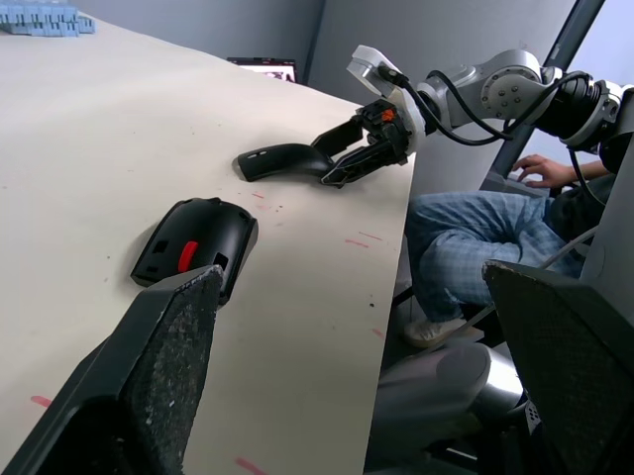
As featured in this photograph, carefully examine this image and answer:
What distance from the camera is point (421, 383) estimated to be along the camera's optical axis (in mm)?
426

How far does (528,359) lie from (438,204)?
971 mm

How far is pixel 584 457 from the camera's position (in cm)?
6.7

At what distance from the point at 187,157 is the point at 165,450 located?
356 mm

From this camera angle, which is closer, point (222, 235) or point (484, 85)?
point (222, 235)

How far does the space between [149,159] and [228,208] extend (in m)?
0.15

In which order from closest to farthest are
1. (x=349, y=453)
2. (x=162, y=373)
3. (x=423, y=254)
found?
1. (x=162, y=373)
2. (x=349, y=453)
3. (x=423, y=254)

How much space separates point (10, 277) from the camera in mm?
209

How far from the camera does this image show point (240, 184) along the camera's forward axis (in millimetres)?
364

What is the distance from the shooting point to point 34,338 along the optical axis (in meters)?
0.18

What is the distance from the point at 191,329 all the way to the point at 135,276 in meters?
0.16

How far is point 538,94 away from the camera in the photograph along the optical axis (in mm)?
370

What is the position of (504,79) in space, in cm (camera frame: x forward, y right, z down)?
(37.2, 18.0, -15.2)

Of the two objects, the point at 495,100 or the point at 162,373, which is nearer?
the point at 162,373

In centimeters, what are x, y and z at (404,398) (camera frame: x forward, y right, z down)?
(43.6, 9.7, 18.3)

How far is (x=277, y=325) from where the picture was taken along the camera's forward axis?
227 millimetres

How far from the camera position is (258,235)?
302 mm

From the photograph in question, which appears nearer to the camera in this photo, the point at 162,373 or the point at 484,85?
the point at 162,373

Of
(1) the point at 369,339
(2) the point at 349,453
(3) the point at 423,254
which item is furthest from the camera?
(3) the point at 423,254

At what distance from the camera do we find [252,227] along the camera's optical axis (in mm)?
271

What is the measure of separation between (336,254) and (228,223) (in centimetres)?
9.3

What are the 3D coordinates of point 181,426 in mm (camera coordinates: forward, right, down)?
(75, -27, 37)

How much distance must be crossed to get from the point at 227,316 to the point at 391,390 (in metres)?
0.30
